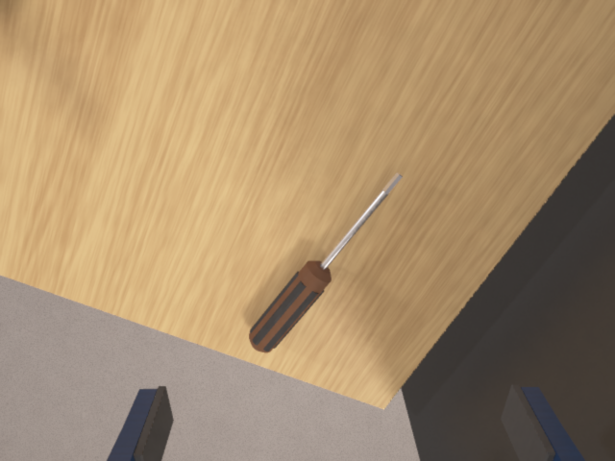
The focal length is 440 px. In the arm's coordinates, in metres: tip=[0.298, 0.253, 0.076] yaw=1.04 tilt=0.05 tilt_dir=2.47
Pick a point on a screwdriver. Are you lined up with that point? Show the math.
Screwdriver: at (306, 287)
Where the gripper would land: (326, 278)
Offset right in the image ≈ -0.010 m
Offset up in the image ≈ -0.004 m
Image right, in the arm's axes = (cos(yaw), sin(yaw)) = (cos(1.04), sin(1.04)) = (0.506, 0.862)
Image up, in the arm's axes = (-sin(yaw), cos(yaw)) = (-0.862, 0.506)
Move = offset right · image right + offset up · image up = -0.010 · (0.506, 0.862) + (-0.004) · (-0.862, 0.506) = (-0.002, -0.011) m
Goal = tip + move = (0.298, 0.253) + (-0.002, -0.011) = (0.296, 0.242) m
Distance to move = √((-0.002)² + (-0.011)²) = 0.011 m
Lined up (within 0.02 m)? 0.011 < 0.02, so yes
